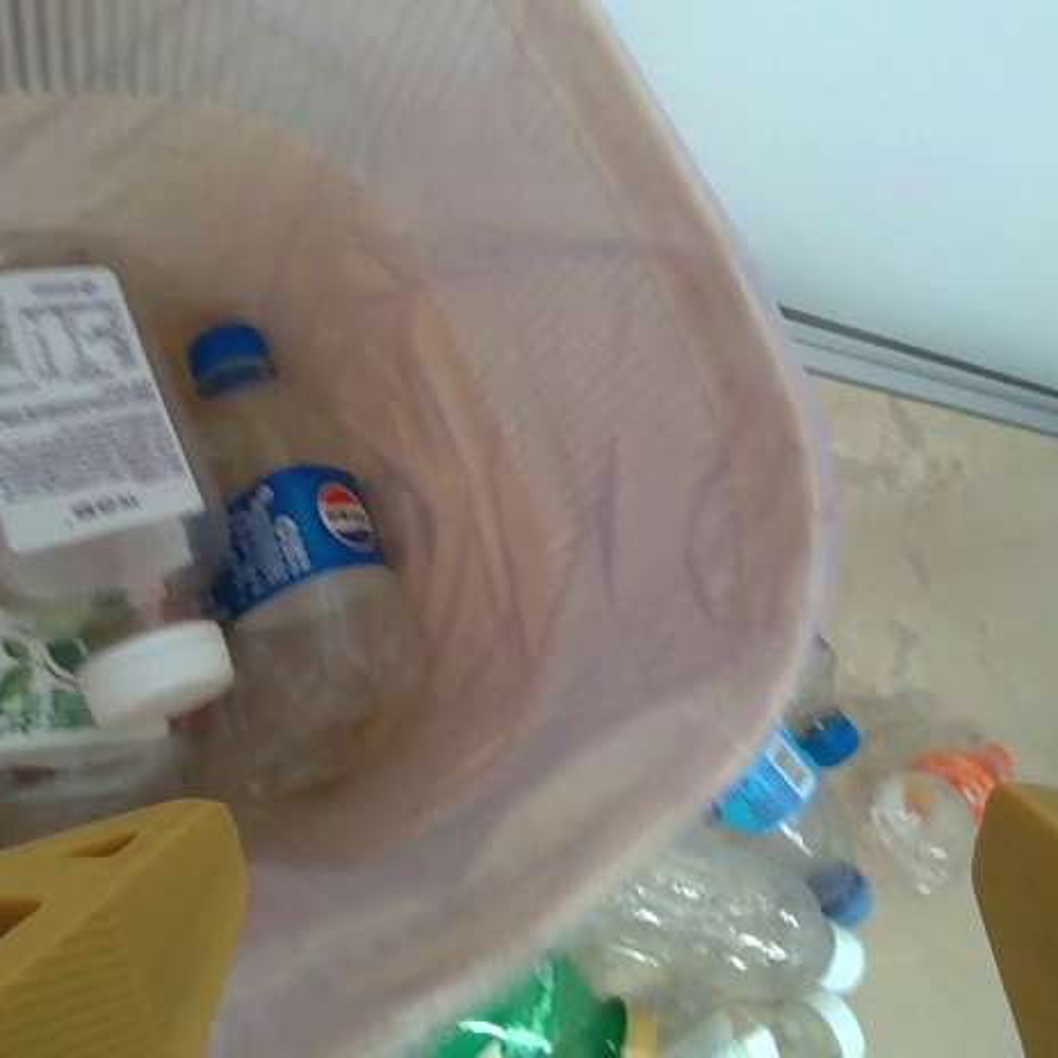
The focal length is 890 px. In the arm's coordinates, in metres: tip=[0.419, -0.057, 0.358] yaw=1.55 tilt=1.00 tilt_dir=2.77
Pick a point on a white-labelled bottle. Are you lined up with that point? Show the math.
White-labelled bottle: pixel (62, 409)
Where the gripper would land, going straight down: (213, 905)
Error right in the image ≈ -0.085 m
Error up in the image ≈ 0.131 m
Image right, in the arm's axes = (cos(yaw), sin(yaw)) = (cos(1.55), sin(1.55)) = (0.021, 1.000)
Image up, in the arm's axes = (-sin(yaw), cos(yaw)) = (-1.000, 0.021)
Move = error right * image right + error up * image up = -0.085 * (0.021, 1.000) + 0.131 * (-1.000, 0.021) = (-0.133, -0.082) m
New position = tip + move = (0.419, -0.057) + (-0.133, -0.082) = (0.286, -0.139) m
Distance to move = sqrt((-0.133)^2 + (-0.082)^2) = 0.156 m
Lined up (within 0.02 m)? 0.156 >= 0.02, so no
